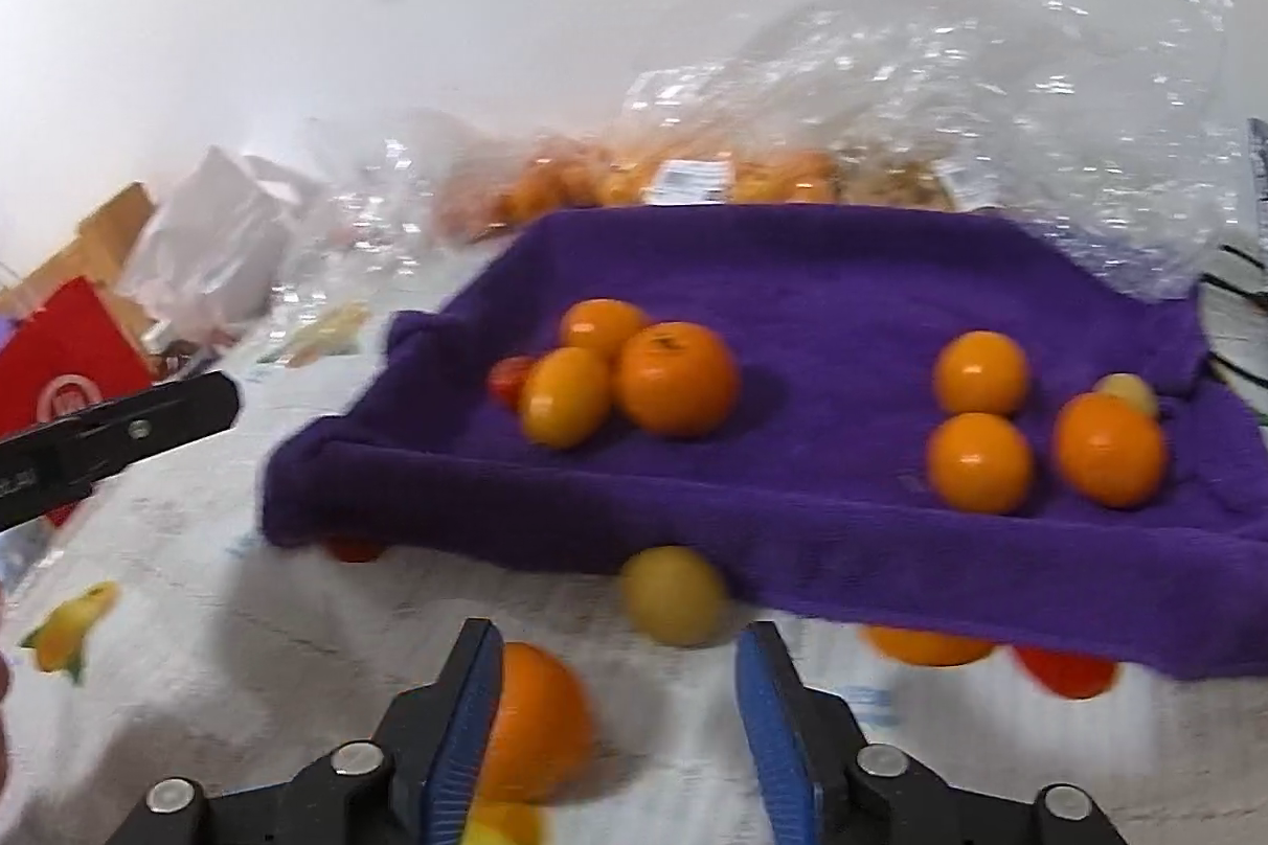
Operator: Reading this photo left to right like a line of text, which comes first, the pale fruit at column 673, row 594 or the smaller orange at column 981, row 466?
Robot: the pale fruit
Operator: If the pale fruit at column 673, row 594 were nudged slightly leftward in the image, would it get farther sideways from the smaller orange at column 981, row 466?
Robot: yes
Operator: Turn the image upside down: which of the smaller orange at column 981, row 466 or the pale fruit at column 673, row 594 would now appear higher?
Robot: the pale fruit
